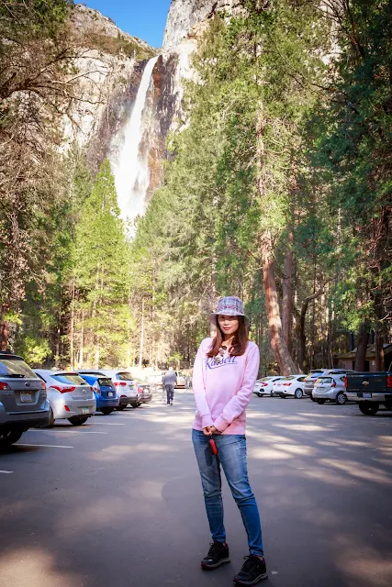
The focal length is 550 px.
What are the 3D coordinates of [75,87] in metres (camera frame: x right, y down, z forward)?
(-2.86, -4.91, 13.10)

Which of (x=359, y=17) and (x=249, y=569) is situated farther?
(x=359, y=17)

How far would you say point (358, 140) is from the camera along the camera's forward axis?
71.7ft

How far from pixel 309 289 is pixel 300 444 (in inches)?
1975

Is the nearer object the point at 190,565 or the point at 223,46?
the point at 190,565

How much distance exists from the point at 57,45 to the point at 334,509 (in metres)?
11.4

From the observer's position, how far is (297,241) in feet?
124

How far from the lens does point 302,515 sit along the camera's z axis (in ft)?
18.8

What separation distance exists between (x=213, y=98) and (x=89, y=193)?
118 feet

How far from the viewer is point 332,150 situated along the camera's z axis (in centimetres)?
2431

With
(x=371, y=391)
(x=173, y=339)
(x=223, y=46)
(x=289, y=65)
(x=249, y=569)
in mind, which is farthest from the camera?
(x=173, y=339)

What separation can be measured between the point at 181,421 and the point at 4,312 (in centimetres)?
1506

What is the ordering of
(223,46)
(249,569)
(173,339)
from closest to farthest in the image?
1. (249,569)
2. (223,46)
3. (173,339)

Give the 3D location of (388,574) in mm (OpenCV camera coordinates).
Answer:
(1396, 2038, 3984)

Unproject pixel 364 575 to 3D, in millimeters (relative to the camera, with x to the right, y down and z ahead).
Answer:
(1220, 2039, 3973)

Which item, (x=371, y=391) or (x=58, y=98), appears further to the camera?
(x=371, y=391)

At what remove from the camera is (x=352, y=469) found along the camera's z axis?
844 centimetres

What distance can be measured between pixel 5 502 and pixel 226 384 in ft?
11.5

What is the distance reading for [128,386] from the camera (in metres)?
22.7

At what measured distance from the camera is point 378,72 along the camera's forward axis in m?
20.0

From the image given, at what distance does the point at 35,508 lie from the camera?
5973mm

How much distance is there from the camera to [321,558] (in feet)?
14.2

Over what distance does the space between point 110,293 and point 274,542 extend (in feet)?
139
